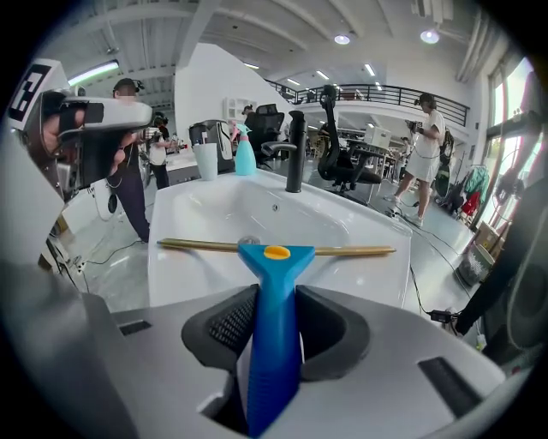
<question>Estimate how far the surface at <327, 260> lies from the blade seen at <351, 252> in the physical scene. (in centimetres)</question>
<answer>~3.3 centimetres</answer>
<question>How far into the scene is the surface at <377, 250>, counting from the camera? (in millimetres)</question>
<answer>~147 millimetres</answer>
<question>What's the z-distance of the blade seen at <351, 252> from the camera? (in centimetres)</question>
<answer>~15.0 centimetres</answer>
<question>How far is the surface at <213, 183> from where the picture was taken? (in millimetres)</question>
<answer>~414 millimetres</answer>
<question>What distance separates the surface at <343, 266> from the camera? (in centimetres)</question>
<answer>~14.6 centimetres</answer>
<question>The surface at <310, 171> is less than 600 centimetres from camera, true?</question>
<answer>Yes</answer>
